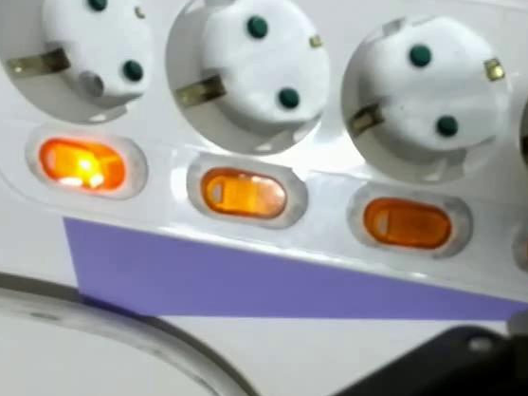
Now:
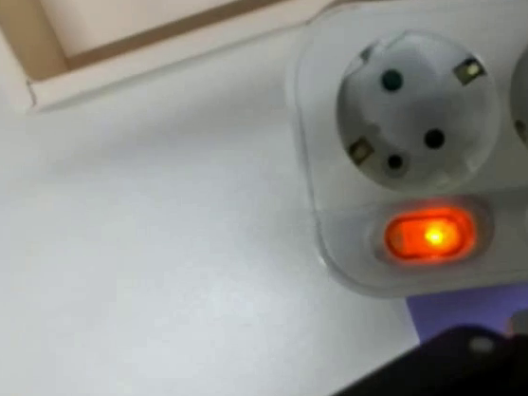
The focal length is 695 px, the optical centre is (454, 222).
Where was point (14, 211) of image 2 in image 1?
out of view
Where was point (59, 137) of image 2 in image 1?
out of view
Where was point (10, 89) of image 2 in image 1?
out of view
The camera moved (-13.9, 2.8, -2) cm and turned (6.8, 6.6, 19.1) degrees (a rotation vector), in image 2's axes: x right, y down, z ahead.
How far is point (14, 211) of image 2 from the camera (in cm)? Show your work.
Match in image 1: out of view, so can't triangulate
Estimated depth ≈ 19.9 cm
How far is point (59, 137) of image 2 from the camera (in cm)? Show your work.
Match in image 1: out of view, so can't triangulate
Estimated depth ≈ 19.6 cm
